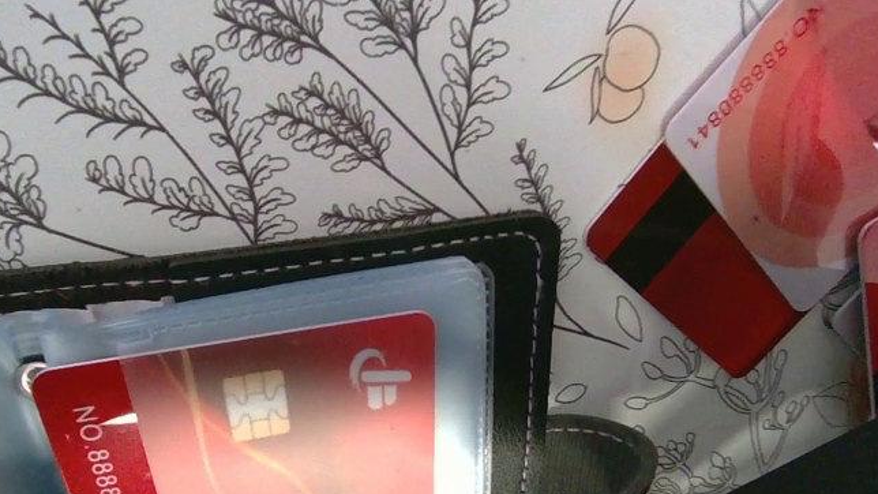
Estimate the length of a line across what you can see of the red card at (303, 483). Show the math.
Physical size ≈ 5.4 cm
Opposite edges: (68, 487), (432, 482)
Size in the image = √((432 − 68)² + (487 − 482)²) = 364 px
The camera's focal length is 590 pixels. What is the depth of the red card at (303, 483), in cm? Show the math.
Depth = focal length × physical size ÷ size in the image = 590 × 5.4 ÷ 364 = 8.8 cm
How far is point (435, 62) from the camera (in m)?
0.080
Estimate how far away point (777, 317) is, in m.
0.114
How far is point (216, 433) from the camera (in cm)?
8.1
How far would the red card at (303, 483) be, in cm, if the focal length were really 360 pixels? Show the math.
Depth = focal length × physical size ÷ size in the image = 360 × 5.4 ÷ 364 = 5.3 cm
